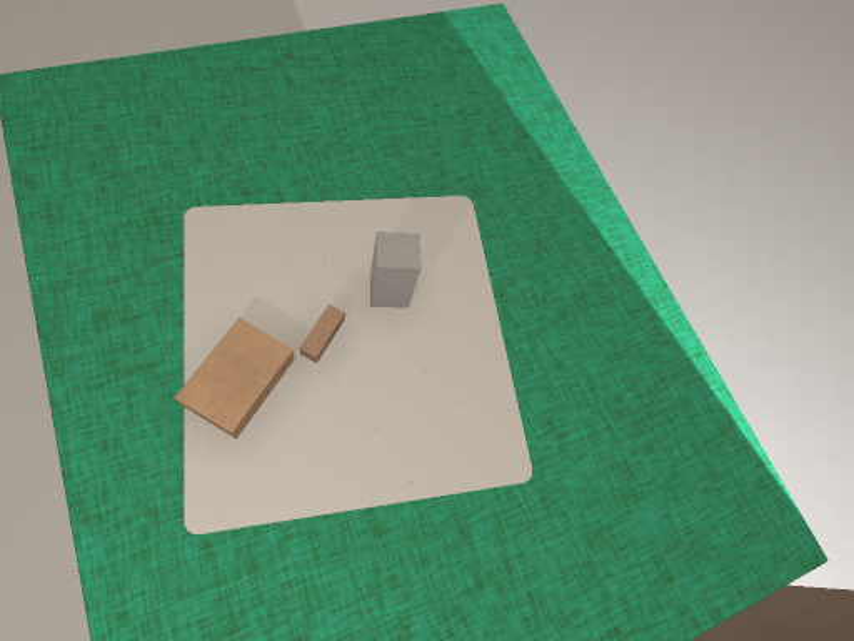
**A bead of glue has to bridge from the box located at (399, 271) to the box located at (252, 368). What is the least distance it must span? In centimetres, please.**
~11.6 centimetres

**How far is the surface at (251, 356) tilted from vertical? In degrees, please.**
~90°

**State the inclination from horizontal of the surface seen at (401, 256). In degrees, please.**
~0°

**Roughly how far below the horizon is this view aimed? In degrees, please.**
~65°

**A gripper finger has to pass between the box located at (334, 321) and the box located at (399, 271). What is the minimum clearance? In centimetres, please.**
~3.7 centimetres

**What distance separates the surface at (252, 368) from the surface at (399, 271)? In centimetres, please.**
~19.6 centimetres

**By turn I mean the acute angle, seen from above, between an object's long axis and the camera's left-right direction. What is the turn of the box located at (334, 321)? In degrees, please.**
~63°

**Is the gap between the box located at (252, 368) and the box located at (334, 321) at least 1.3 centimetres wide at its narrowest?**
no

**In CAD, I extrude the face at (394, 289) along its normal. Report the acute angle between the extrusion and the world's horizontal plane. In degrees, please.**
~0°

